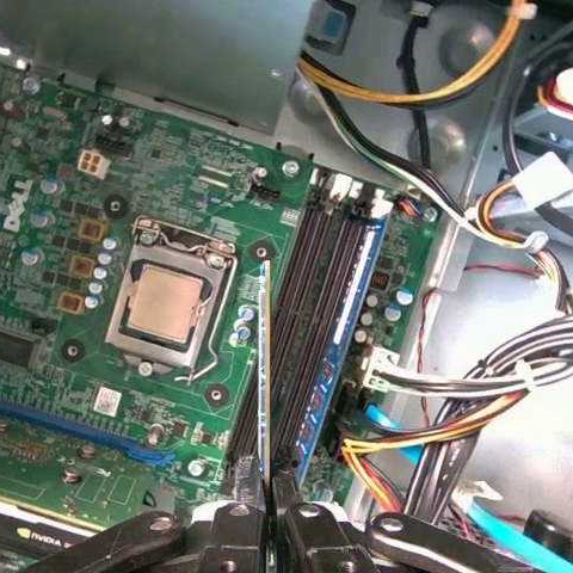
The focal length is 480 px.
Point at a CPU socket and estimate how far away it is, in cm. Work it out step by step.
Location: (180, 269)
Edge pixels: (156, 370), (192, 230)
Size in the image = √((192 - 156)² + (370 - 230)²) = 145 px
Physical size ≈ 7.1 cm
Distance from the camera = focal length · physical size / size in the image = 480 · 7.1 / 145 = 23.5 cm
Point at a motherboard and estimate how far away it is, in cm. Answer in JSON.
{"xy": [68, 382], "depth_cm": 23.8}
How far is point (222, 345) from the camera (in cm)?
23.7
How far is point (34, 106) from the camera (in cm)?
22.9
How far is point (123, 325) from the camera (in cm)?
23.1
